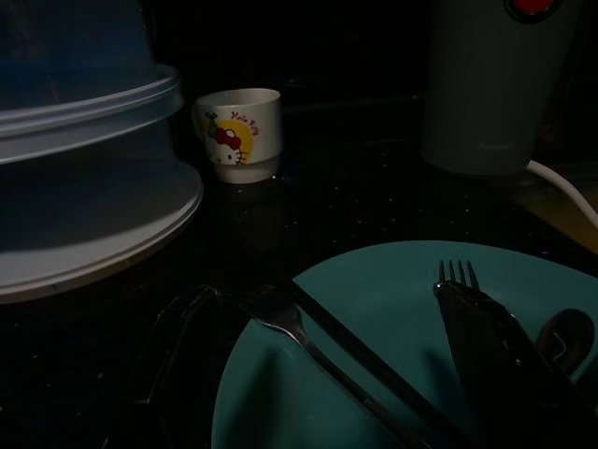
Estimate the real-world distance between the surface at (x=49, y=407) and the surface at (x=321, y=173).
Estimated: 299 millimeters.
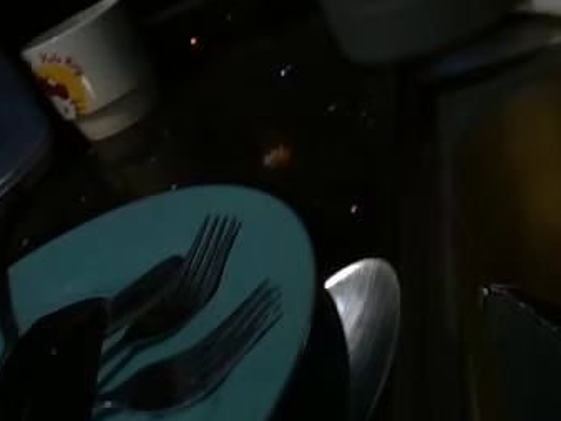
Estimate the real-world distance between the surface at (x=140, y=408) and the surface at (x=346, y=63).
Estimated: 267 millimeters.
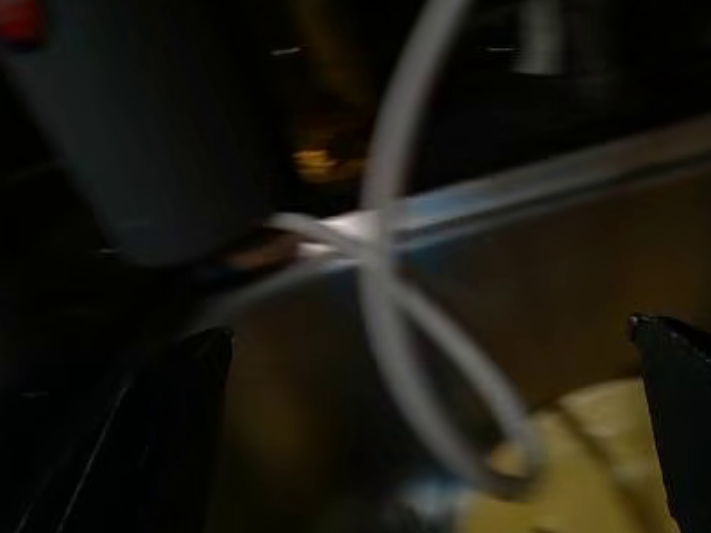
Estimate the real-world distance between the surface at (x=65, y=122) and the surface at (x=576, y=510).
Estimated: 345 millimeters.
